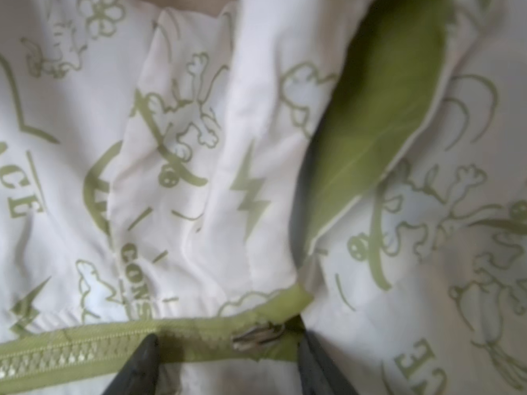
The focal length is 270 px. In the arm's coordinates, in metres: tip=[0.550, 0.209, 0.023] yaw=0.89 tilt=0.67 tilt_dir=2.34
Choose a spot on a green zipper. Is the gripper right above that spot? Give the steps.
Green zipper: pixel (2, 369)
Going straight down, the gripper lands at: (229, 348)
Offset right in the picture ~ -0.078 m
Offset up in the picture ~ -0.005 m
Picture right, in the arm's axes = (cos(yaw), sin(yaw)) = (cos(0.89), sin(0.89)) = (0.629, 0.777)
Picture up, in the arm's axes = (-sin(yaw), cos(yaw)) = (-0.777, 0.629)
Move = offset right * picture right + offset up * picture up = -0.078 * (0.629, 0.777) + (-0.005) * (-0.777, 0.629) = (-0.045, -0.064) m
New position = tip + move = (0.550, 0.209) + (-0.045, -0.064) = (0.505, 0.145) m
Length of the move = sqrt((-0.045)**2 + (-0.064)**2) = 0.078 m
Lined up (within 0.02 m)? 0.078 >= 0.02, so no
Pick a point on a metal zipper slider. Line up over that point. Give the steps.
Metal zipper slider: pixel (265, 332)
Going straight down, the gripper lands at: (229, 348)
Offset right in the picture ~ 0.013 m
Offset up in the picture ~ 0.006 m
Picture right, in the arm's axes = (cos(yaw), sin(yaw)) = (cos(0.89), sin(0.89)) = (0.629, 0.777)
Picture up, in the arm's axes = (-sin(yaw), cos(yaw)) = (-0.777, 0.629)
Move = offset right * picture right + offset up * picture up = 0.013 * (0.629, 0.777) + 0.006 * (-0.777, 0.629) = (0.004, 0.014) m
New position = tip + move = (0.550, 0.209) + (0.004, 0.014) = (0.554, 0.223) m
Length of the move = sqrt(0.004**2 + 0.014**2) = 0.015 m
Lined up before moving (within 0.02 m)? 0.015 < 0.02, so yes
